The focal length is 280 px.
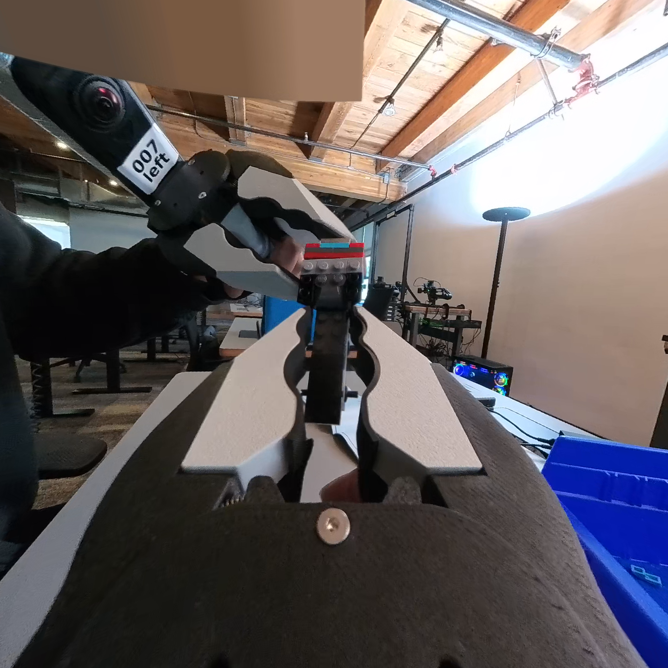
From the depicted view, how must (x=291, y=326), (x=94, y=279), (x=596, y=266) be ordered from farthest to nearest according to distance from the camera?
(x=596, y=266)
(x=94, y=279)
(x=291, y=326)

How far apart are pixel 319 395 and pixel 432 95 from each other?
14.870ft

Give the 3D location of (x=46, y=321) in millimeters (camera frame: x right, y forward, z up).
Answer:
(-308, 300, 14)

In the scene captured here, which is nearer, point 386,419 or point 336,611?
point 336,611

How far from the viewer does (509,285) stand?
3.004 m

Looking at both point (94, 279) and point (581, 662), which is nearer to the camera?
point (581, 662)

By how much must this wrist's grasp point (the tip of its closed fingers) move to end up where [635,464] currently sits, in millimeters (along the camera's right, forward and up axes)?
(265, 92, -129)

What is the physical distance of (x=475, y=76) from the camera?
2774mm

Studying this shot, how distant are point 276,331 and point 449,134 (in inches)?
188.42

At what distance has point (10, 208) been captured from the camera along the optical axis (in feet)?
5.464

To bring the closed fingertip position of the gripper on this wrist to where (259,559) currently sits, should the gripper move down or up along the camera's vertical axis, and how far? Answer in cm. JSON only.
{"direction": "down", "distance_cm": 5.2}

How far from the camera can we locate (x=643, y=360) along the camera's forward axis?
6.510 ft

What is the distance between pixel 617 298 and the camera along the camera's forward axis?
6.975 ft

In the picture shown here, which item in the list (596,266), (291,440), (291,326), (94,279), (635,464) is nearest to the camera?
(291,440)

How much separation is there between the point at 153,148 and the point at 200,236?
0.233 ft

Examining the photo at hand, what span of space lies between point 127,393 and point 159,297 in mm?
2792

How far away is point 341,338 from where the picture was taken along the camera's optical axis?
13.6cm

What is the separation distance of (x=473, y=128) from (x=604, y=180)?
5.745 feet

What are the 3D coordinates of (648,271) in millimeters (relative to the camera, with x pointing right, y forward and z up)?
(2203, 1962, 435)

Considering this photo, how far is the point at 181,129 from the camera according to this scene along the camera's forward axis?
13.641 feet

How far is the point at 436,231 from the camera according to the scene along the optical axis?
13.653 ft

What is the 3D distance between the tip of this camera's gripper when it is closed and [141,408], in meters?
2.614

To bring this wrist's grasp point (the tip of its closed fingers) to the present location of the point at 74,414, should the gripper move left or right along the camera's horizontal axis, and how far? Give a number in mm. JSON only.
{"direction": "left", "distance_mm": 1836}

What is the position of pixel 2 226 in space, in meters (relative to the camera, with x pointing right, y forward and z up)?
(-0.320, 0.271, 0.104)

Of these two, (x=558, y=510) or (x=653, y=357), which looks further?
(x=653, y=357)

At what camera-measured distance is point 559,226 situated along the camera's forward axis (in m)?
2.512

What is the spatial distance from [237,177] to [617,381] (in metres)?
2.972
